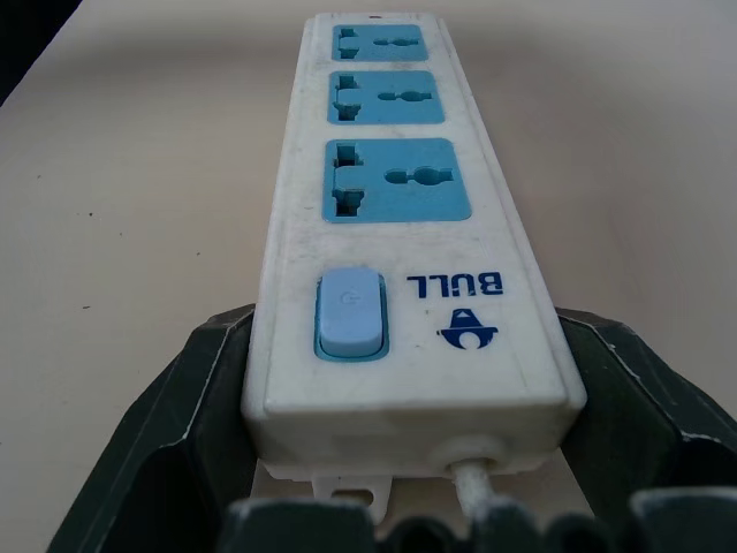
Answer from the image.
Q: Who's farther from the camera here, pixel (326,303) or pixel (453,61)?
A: Pixel (453,61).
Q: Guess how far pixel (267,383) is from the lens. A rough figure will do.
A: 7 cm.
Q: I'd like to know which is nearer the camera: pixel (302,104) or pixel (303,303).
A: Pixel (303,303).
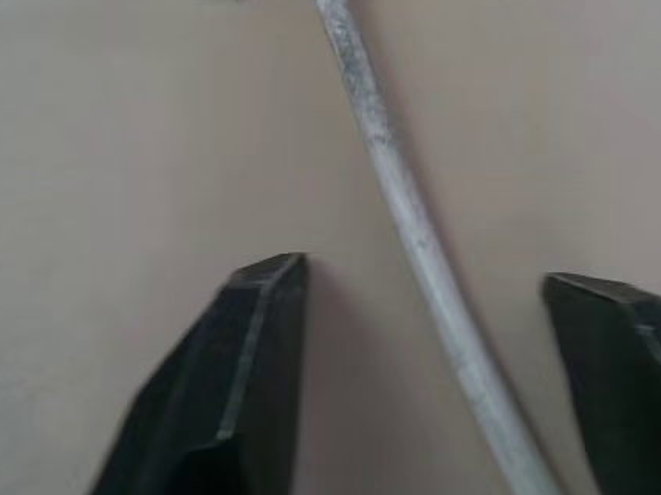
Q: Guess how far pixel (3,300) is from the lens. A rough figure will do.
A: 12 cm.
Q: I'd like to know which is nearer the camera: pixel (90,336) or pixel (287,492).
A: Pixel (287,492).
